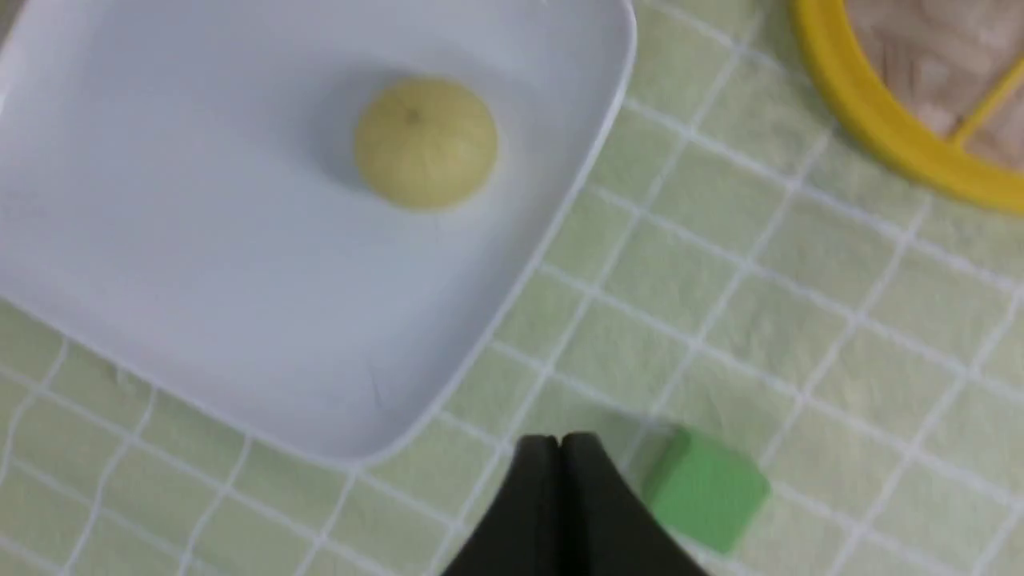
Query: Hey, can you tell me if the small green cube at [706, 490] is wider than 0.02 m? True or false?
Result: True.
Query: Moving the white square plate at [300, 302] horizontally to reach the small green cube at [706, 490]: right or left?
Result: Right.
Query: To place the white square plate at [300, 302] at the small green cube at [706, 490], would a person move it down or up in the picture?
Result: Down.
